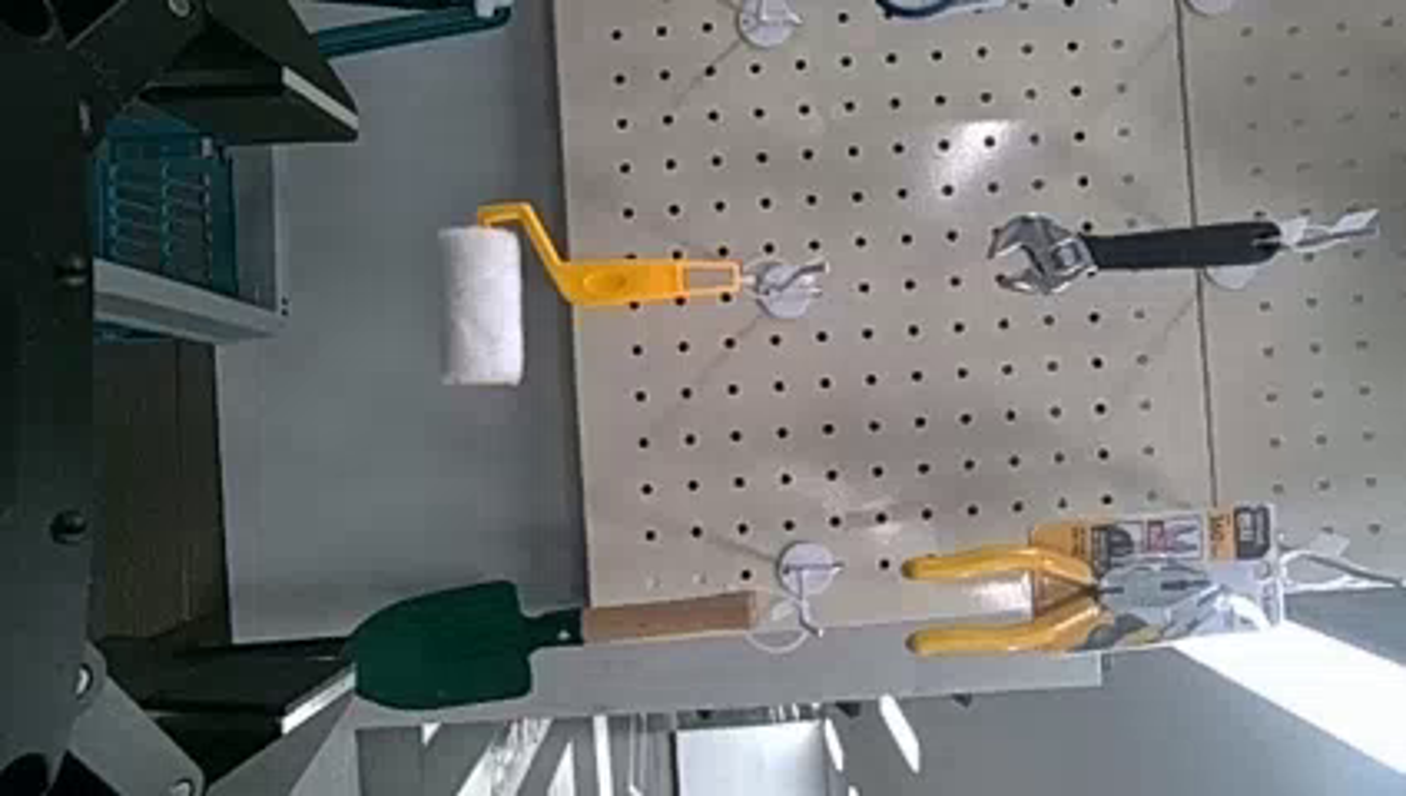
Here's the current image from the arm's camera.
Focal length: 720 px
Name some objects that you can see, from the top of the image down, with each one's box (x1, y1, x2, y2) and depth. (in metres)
- beige pegboard: [557, 0, 1210, 624]; 0.450 m
- beige pegboard: [1187, 0, 1406, 570]; 0.453 m
- yellow paint roller: [441, 202, 743, 385]; 0.363 m
- metal pegboard hook: [743, 259, 829, 318]; 0.448 m
- metal pegboard hook: [776, 541, 846, 637]; 0.446 m
- yellow pliers: [902, 544, 1214, 657]; 0.363 m

